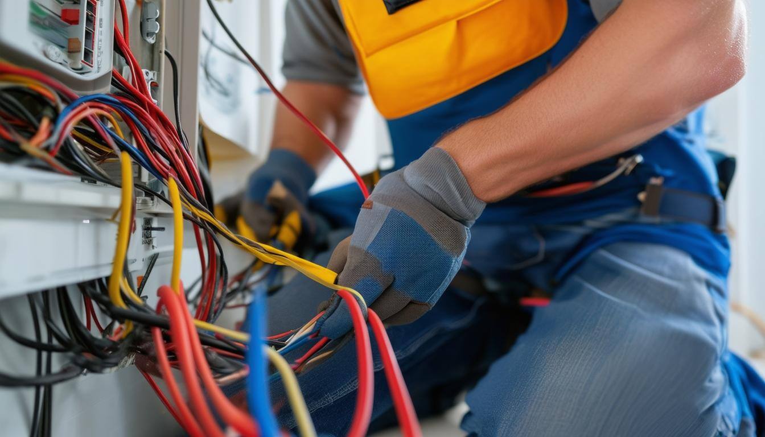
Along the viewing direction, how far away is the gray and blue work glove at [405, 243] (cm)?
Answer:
55.8 cm
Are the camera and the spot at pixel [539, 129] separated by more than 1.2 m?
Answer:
no
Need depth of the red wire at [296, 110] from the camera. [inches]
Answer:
28.1 in
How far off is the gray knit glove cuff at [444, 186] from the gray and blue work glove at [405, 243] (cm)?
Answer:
6.6 cm
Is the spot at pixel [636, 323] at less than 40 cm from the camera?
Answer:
no
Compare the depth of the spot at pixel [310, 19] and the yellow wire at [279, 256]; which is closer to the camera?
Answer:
the yellow wire at [279, 256]
